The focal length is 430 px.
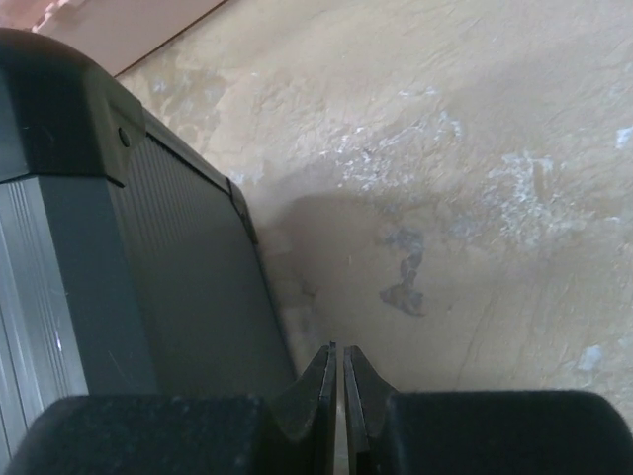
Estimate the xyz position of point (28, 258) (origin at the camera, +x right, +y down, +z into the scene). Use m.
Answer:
(-0.079, 0.006, 0.123)

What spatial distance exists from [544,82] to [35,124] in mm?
233

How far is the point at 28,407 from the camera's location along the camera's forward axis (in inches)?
4.86

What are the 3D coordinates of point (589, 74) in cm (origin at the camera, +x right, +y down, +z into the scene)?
(14.3, -8.5, 21.4)

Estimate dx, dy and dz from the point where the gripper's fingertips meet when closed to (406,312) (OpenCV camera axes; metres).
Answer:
(0.051, 0.012, 0.136)

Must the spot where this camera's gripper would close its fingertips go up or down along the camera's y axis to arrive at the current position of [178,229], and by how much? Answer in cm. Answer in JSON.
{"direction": "up", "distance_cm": 4.1}

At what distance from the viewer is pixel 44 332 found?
0.123 m

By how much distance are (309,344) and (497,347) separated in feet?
0.461

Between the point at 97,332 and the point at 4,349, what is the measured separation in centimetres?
2.5

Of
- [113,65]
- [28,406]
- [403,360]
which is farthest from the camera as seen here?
[113,65]

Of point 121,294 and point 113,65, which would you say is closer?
point 121,294

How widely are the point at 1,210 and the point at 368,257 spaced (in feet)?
0.698

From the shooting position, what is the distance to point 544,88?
227 millimetres

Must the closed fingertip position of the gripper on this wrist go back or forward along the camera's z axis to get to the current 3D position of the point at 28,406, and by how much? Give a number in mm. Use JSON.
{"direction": "back", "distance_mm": 22}

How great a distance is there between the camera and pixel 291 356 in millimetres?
339

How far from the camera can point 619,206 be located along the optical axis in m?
0.209

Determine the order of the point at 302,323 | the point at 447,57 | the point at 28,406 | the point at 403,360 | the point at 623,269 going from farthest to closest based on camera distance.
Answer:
the point at 302,323
the point at 403,360
the point at 447,57
the point at 623,269
the point at 28,406

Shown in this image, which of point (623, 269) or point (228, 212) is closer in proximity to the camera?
point (623, 269)

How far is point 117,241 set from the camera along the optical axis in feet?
0.430

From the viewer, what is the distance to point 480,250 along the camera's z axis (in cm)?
25.2

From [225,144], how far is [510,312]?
0.846 ft

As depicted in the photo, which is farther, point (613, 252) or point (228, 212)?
point (228, 212)

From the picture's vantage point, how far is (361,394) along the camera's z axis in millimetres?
90

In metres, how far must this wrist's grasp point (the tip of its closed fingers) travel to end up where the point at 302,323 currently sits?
0.189

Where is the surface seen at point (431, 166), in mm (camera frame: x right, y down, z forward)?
(73, -44, 266)

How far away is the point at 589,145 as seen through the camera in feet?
0.708

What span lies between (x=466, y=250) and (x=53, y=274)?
0.694 ft
